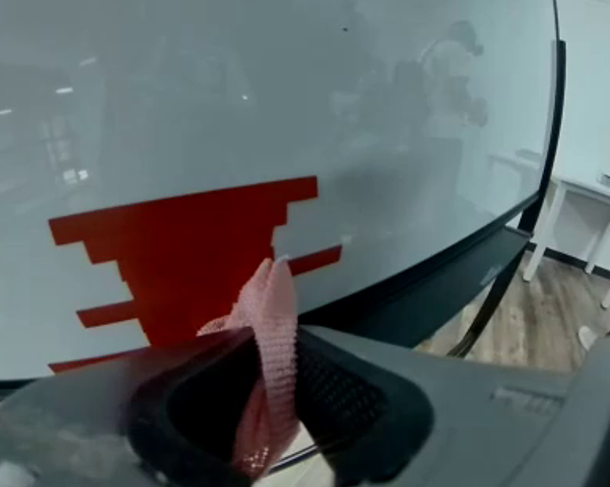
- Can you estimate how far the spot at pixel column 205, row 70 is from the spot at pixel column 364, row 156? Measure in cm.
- approx 9.2cm
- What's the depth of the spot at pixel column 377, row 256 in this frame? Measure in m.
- 0.160m, roughly.
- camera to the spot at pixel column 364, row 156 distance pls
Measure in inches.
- 5.0in.
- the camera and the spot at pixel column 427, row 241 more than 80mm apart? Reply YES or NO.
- YES
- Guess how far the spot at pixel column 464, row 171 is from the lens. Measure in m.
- It's 0.190m away.
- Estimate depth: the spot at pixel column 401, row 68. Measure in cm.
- 11.5cm from the camera.
